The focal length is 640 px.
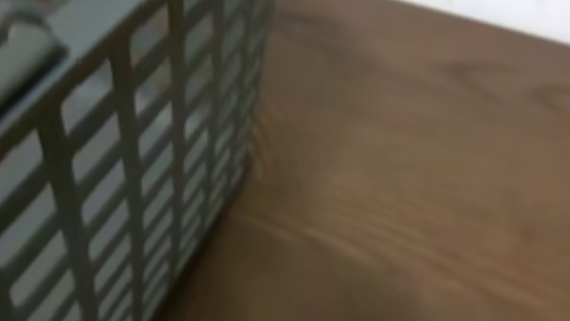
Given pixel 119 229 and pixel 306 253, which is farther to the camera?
pixel 306 253

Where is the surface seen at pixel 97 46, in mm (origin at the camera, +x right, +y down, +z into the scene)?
(-46, -29, 164)

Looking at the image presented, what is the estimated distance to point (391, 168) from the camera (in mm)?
510

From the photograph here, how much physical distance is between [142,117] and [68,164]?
0.159 feet

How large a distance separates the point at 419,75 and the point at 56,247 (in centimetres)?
44.1

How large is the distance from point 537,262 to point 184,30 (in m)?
0.327

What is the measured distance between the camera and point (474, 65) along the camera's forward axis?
613 mm

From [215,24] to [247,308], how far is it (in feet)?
0.694

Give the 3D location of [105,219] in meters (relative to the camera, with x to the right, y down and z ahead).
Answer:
(-0.066, 0.022, 0.246)

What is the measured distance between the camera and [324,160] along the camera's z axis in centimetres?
51.2

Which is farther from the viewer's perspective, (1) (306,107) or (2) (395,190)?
(1) (306,107)

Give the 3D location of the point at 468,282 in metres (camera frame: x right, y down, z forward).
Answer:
(0.129, 0.085, 0.437)

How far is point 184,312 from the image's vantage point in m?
0.412

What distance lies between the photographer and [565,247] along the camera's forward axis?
1.516 ft

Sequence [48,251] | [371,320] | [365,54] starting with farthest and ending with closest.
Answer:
[365,54]
[371,320]
[48,251]

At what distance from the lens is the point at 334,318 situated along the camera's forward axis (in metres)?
0.413

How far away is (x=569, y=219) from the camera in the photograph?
1.577ft

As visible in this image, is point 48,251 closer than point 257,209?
Yes

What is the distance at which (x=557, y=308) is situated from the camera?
16.72 inches

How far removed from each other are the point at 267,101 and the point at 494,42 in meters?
0.254

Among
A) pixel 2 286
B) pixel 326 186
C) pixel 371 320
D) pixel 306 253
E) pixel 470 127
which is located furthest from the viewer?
pixel 470 127

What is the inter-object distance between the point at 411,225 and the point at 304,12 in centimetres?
28.4

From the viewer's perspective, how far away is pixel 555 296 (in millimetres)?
432
